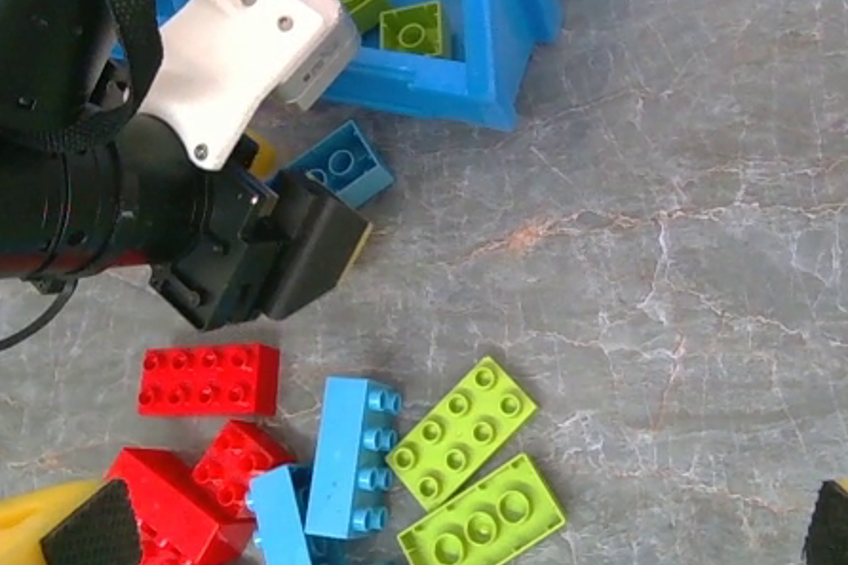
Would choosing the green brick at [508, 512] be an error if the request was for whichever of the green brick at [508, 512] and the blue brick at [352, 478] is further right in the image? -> no
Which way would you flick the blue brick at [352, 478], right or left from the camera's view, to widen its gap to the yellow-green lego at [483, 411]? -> left
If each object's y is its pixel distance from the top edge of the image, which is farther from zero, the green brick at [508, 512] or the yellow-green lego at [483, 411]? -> the green brick
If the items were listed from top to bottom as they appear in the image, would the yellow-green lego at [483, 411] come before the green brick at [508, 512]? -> yes
